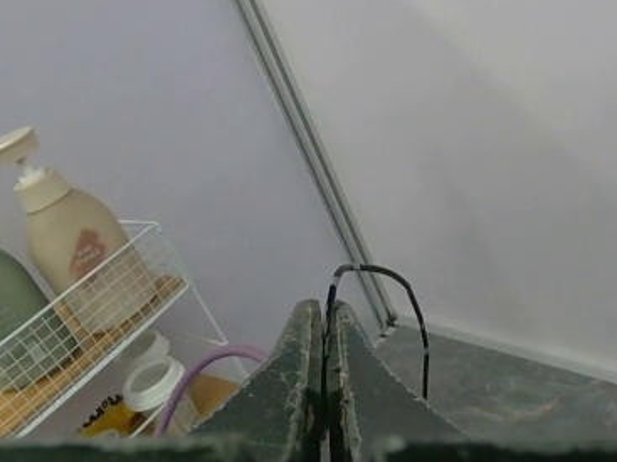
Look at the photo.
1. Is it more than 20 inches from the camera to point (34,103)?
yes
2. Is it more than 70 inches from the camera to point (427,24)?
no
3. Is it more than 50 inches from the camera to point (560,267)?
no
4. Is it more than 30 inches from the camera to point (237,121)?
yes
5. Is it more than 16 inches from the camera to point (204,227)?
yes
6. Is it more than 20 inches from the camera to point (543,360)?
yes
